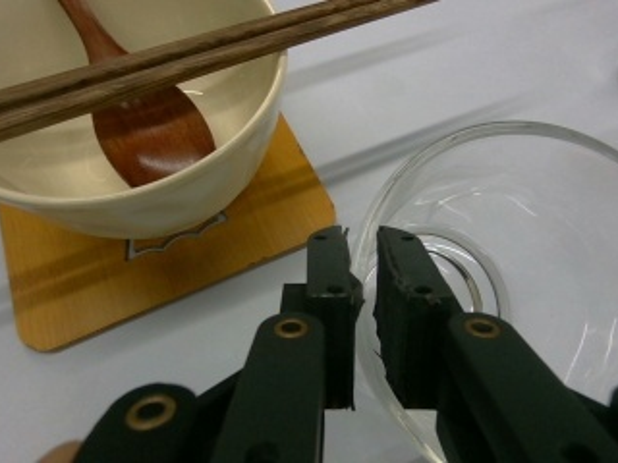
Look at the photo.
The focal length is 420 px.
Q1. Let me know the depth of the coaster-set bowl @ (60, 143). A rough figure will do.
A1. Along the camera's viewing axis, the coaster-set bowl @ (60, 143) is 0.19 meters out.

Q2. What depth would a depth sensor at the camera report for point (120, 89)? A rough figure will do.
A2. The estimated depth of point (120, 89) from the camera is 0.13 meters.

Q3. how far is point (267, 344) from the coaster-set bowl @ (60, 143) in real life
A rough figure will do.
A3. distance from the coaster-set bowl @ (60, 143) to point (267, 344) is roughly 0.17 meters

Q4. Where along the depth axis is point (532, 85), counting from the camera? A rough figure will do.
A4. Point (532, 85) sits 0.23 meters from the camera.

Q5. Range to point (551, 294)? A rough figure will do.
A5. In this image, the depth of point (551, 294) is roughly 0.18 meters.

Q6. Let me know the depth of point (228, 354). A rough figure will do.
A6. In this image, the depth of point (228, 354) is roughly 0.17 meters.

